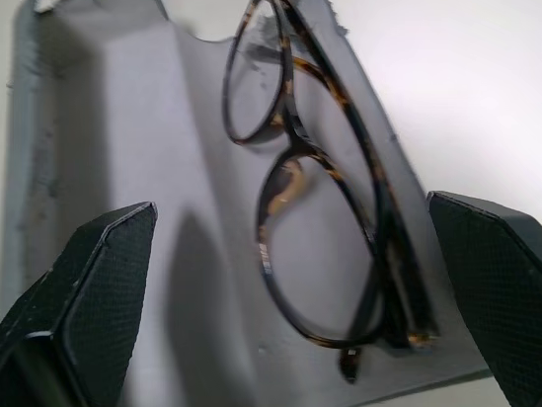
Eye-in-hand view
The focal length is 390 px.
Input: What's the spatial distance between the surface at (194,167) and the surface at (281,366), in millimetres?
Output: 74 millimeters.
Input: The surface at (289,316) or the surface at (194,167): which one is nearer the camera?
Output: The surface at (289,316).
Input: Is it the surface at (524,392) or the surface at (89,94) that's closer to the camera?
Output: The surface at (524,392).
Input: Estimate how far from the lens the surface at (286,169) is. (Unit: millimetres)
Output: 129 millimeters.
